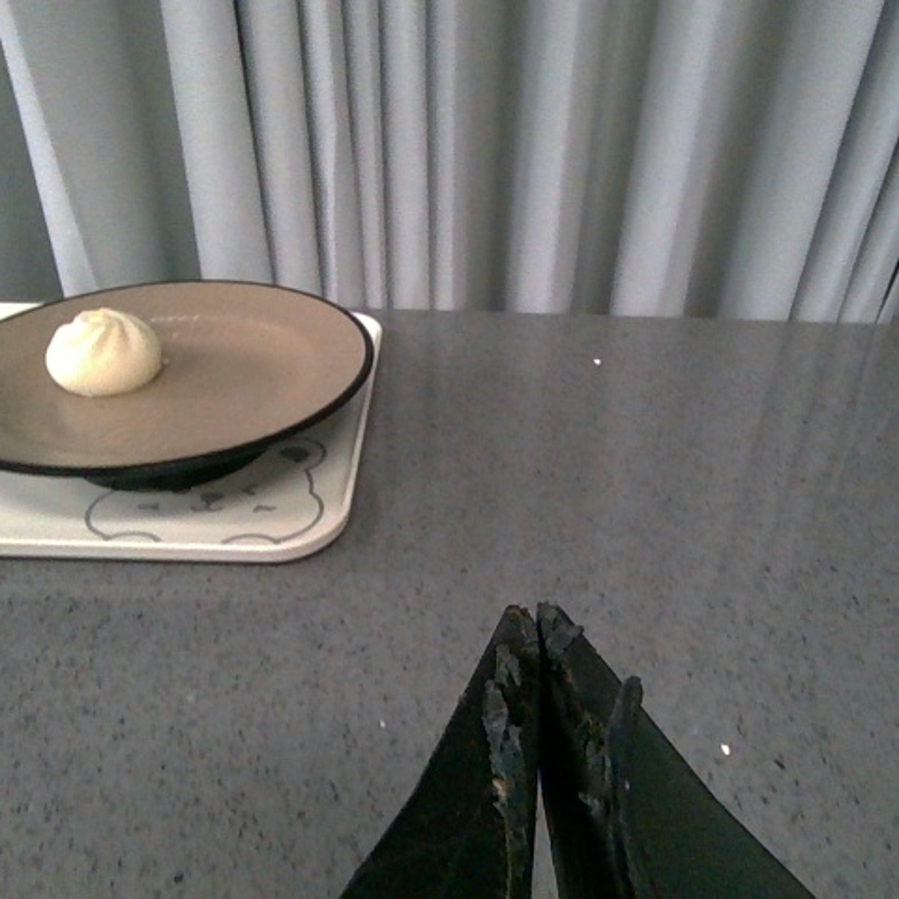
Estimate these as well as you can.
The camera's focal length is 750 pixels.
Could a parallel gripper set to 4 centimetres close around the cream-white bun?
no
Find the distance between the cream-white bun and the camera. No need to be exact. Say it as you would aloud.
forty centimetres
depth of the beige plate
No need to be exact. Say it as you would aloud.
forty-five centimetres
